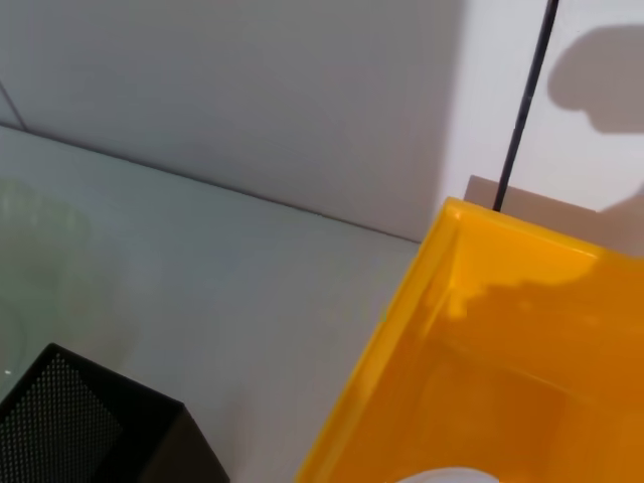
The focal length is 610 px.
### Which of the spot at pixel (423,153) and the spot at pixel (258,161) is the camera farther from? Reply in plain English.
The spot at pixel (258,161), by depth.

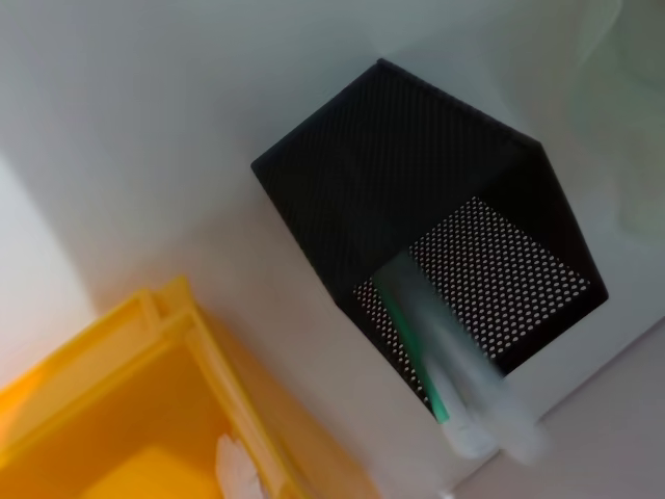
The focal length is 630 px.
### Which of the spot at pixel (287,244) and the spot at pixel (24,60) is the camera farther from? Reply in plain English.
The spot at pixel (287,244), by depth.

